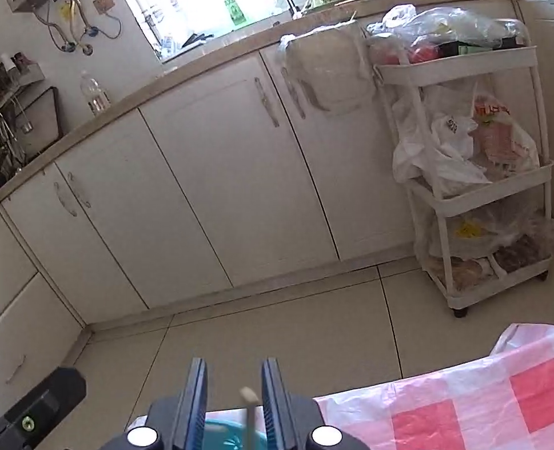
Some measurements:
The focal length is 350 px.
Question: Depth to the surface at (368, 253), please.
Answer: 110.8 cm.

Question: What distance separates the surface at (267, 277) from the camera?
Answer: 117.8 cm.

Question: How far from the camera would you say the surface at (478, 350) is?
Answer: 70.5 cm.

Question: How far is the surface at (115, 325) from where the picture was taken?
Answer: 133.2 cm.

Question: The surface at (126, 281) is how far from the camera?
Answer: 121.4 cm.

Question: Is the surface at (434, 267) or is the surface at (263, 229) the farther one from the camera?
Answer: The surface at (263, 229).

